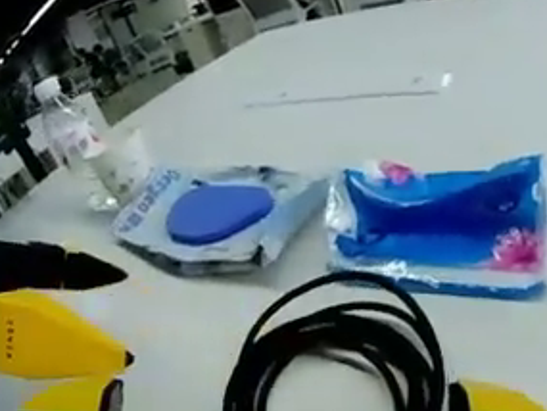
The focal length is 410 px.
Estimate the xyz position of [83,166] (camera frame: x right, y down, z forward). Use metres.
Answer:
(-0.227, -0.047, 0.445)

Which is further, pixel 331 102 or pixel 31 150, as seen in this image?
pixel 31 150

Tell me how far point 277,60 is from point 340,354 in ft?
2.304

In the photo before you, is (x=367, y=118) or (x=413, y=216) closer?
(x=413, y=216)

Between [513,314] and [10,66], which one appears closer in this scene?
[513,314]

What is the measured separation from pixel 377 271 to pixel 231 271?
0.351 ft

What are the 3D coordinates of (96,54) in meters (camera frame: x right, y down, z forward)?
(-2.564, -2.181, 5.180)

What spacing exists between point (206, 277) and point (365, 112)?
0.254 metres

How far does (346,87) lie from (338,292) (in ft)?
1.167

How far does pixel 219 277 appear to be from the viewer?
28.6 centimetres

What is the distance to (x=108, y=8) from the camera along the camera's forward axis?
198.66 inches

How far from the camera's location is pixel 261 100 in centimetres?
59.2

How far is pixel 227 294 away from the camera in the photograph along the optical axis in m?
0.266

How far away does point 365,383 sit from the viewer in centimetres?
17.6

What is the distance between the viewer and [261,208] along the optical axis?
320 mm

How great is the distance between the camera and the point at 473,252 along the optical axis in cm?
20.7

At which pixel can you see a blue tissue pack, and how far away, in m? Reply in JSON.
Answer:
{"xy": [446, 225], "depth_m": 0.224}

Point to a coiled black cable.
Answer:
[336, 390]

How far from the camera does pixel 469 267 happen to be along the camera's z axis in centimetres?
20.1
